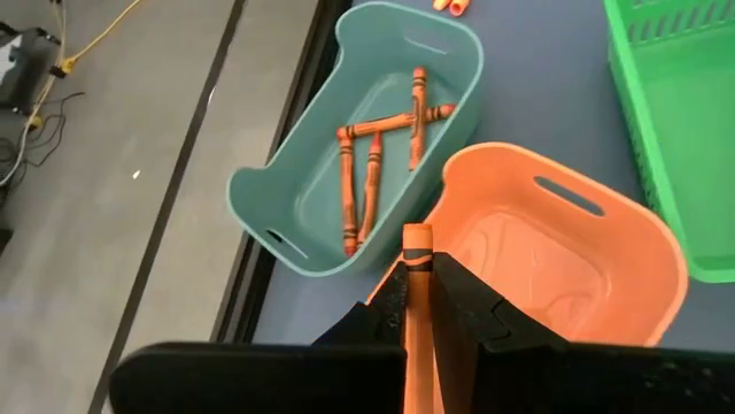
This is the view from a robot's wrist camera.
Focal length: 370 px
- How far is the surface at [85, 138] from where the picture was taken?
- 75.1 in
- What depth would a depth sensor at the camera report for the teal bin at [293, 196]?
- 10.4 in
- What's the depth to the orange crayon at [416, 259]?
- 3.9 in
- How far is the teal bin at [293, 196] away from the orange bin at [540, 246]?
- 6.4 in
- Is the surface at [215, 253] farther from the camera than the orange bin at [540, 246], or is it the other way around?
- The surface at [215, 253]
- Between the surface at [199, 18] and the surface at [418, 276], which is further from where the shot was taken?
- The surface at [199, 18]
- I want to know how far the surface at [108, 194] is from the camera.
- 67.2 in
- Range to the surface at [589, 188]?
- 5.9 in
